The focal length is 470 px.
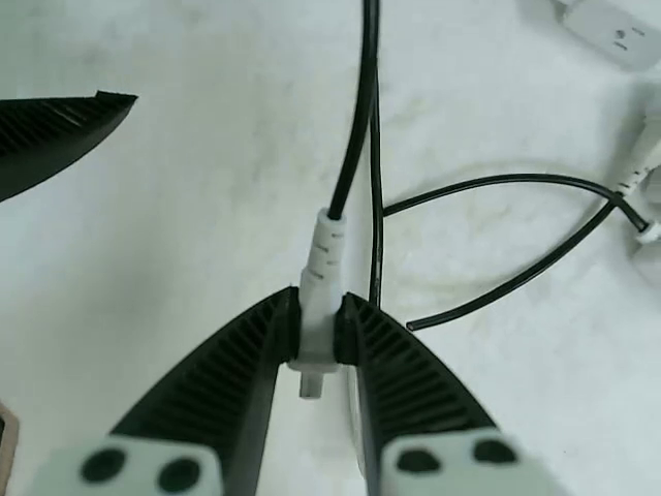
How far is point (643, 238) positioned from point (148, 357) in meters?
0.245

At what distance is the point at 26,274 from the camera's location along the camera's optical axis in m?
0.221

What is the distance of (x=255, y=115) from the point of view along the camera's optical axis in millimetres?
229

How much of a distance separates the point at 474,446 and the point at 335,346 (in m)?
0.055

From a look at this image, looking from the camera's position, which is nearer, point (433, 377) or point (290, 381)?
point (433, 377)

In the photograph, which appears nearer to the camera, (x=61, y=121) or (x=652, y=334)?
(x=61, y=121)

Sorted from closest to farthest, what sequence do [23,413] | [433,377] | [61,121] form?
[433,377] < [61,121] < [23,413]

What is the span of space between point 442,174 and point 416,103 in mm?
37

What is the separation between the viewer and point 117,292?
222mm

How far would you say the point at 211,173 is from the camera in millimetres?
226

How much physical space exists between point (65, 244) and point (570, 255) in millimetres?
241

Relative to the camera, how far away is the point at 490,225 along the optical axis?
228mm

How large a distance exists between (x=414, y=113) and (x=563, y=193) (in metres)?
0.082

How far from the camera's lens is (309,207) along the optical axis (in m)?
0.227

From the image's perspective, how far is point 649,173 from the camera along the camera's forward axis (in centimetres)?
22.5

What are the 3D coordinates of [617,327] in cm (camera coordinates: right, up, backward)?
(14.1, -4.1, -22.8)

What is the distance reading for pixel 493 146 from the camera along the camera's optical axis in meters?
0.230

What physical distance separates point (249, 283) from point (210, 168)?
0.192ft

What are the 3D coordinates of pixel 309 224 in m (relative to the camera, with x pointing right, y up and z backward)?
(-0.008, 0.008, -0.227)

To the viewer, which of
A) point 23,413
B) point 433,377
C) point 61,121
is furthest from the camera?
point 23,413

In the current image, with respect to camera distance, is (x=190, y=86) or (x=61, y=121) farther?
(x=190, y=86)

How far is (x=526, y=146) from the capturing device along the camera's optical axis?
23.1 cm

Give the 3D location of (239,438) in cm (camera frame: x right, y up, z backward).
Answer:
(-1.5, -3.5, -8.3)
